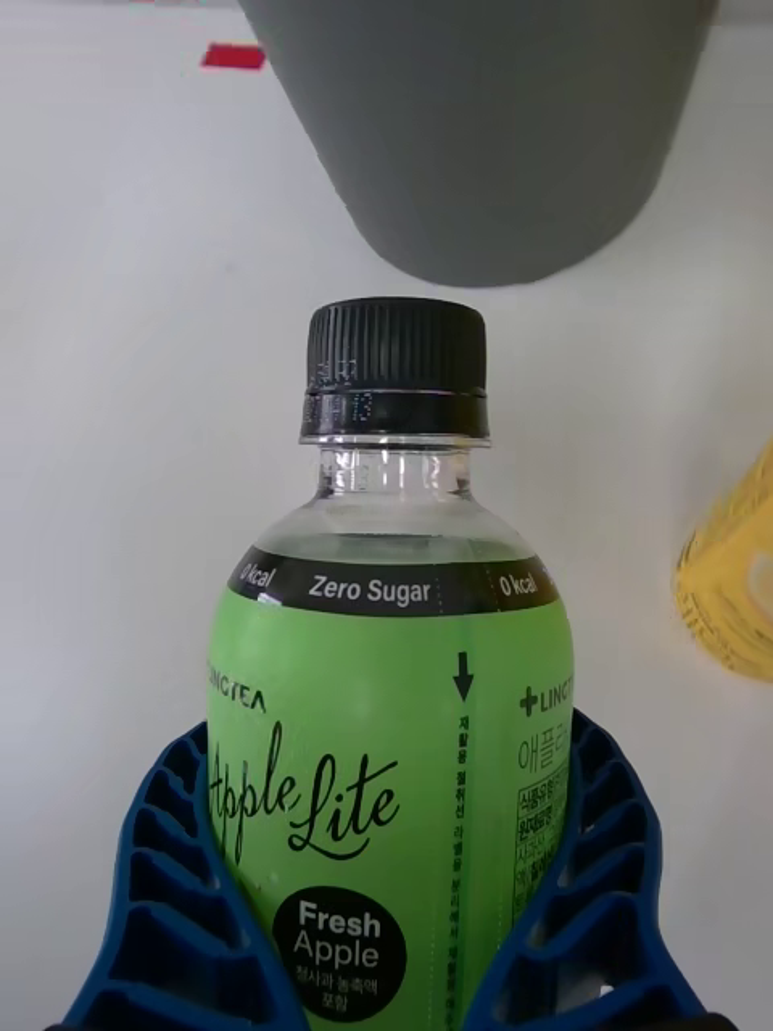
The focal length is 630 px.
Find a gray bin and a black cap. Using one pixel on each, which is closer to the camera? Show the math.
Gray bin: at (442, 140), depth ~ 20.6 cm
Black cap: at (371, 366), depth ~ 10.9 cm
Comparison: 10.9 < 20.6
Closer to the camera: black cap
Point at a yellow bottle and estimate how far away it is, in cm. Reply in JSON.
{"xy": [723, 582], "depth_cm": 17.0}
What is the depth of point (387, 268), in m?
0.304
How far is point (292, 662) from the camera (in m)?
0.097
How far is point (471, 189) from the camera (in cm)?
22.8
